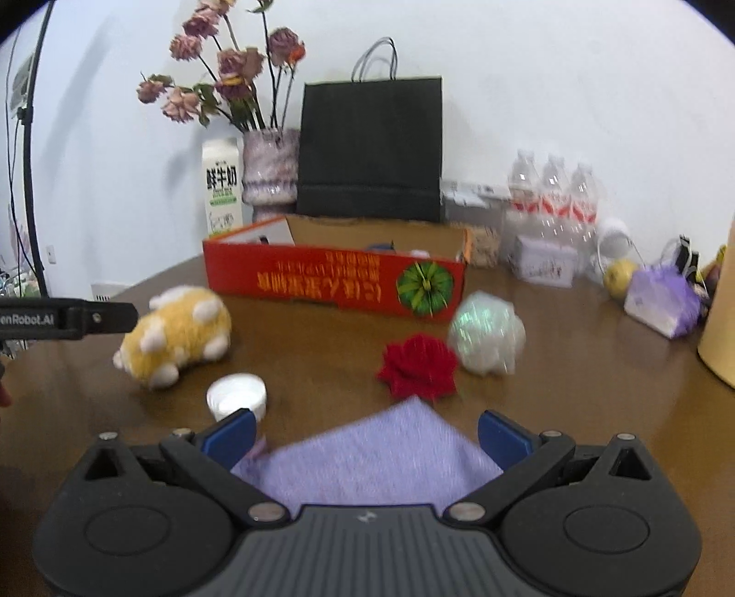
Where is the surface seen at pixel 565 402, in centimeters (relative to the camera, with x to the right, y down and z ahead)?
(15.6, 5.7, 23.4)

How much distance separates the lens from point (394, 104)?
18.48 inches

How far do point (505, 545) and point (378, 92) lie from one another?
0.606 m

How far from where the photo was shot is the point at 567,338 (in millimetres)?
333

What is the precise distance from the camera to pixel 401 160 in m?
0.507

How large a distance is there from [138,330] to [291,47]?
490mm

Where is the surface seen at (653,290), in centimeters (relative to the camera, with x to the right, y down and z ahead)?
(40.2, -5.8, 35.5)

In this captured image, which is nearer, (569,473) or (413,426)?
(569,473)

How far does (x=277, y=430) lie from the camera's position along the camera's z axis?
20.8 centimetres

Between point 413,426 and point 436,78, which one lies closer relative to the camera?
point 413,426

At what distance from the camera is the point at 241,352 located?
29.3 centimetres

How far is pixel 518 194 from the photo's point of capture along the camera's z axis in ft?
1.522

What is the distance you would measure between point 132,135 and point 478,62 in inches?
36.91

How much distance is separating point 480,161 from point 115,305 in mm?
632

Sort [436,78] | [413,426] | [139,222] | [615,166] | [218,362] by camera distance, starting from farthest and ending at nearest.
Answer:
[139,222], [615,166], [436,78], [218,362], [413,426]

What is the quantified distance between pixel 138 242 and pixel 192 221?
25.7 cm

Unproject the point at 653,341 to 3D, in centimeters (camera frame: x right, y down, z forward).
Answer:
(37.0, 1.3, 33.0)

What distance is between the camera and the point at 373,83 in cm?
46.4

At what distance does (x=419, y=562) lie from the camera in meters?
0.043

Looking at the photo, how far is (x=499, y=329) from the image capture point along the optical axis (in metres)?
0.238

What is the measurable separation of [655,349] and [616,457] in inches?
15.06

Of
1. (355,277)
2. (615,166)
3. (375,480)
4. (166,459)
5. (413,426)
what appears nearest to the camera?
(166,459)
